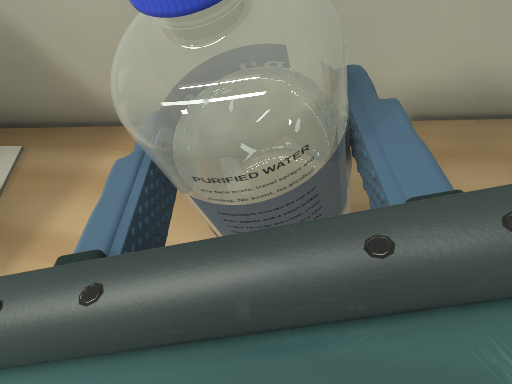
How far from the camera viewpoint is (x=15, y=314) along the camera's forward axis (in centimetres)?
6.8

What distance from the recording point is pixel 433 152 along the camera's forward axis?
24.4cm

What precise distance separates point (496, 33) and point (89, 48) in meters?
0.238

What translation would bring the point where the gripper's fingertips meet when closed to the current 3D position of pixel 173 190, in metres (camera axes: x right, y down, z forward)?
(-0.029, 0.031, -0.013)

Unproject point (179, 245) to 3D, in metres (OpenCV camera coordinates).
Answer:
(-0.014, 0.010, 0.071)

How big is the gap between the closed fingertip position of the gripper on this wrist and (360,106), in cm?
4.8

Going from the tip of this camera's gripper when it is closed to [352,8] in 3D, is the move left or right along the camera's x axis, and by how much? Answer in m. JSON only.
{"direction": "right", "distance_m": 0.050}

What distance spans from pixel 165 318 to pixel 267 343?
1.8cm

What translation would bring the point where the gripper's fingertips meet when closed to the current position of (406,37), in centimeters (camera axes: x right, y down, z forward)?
(8.2, -5.1, 5.4)

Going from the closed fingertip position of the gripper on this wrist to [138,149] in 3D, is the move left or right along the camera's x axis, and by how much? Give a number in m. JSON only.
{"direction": "left", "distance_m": 0.039}

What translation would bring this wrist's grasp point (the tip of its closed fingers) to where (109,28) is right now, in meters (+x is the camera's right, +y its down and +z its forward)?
(-0.088, -0.067, 0.079)

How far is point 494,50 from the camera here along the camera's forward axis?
0.664 feet

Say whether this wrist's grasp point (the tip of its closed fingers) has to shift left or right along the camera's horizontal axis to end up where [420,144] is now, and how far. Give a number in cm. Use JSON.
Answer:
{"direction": "right", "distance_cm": 4.2}

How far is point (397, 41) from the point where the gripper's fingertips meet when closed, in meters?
0.109

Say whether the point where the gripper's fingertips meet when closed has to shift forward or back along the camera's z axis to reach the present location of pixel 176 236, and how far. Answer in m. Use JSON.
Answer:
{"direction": "forward", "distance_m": 0.108}

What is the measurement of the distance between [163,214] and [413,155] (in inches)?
3.04

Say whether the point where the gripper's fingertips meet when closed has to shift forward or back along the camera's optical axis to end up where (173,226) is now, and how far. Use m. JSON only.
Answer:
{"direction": "forward", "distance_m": 0.112}

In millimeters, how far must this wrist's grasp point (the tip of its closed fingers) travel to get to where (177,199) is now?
139

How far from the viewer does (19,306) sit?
6.9 centimetres

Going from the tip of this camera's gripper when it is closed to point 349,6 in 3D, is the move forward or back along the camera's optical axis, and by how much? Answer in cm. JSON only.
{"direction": "forward", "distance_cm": 4.2}
